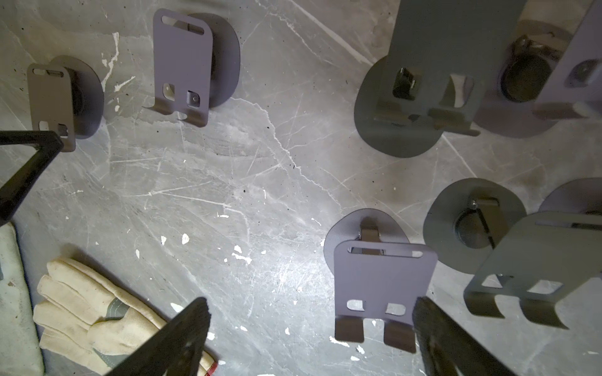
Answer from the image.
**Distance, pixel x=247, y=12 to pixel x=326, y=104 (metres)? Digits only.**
0.112

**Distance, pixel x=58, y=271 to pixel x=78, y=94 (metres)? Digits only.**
0.204

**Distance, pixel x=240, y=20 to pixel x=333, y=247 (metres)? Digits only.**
0.231

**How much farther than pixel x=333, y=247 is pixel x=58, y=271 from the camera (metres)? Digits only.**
0.050

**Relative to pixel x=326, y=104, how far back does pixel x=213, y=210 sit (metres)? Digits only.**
0.039

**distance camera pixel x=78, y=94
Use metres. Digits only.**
0.245

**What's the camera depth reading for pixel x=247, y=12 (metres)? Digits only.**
0.206

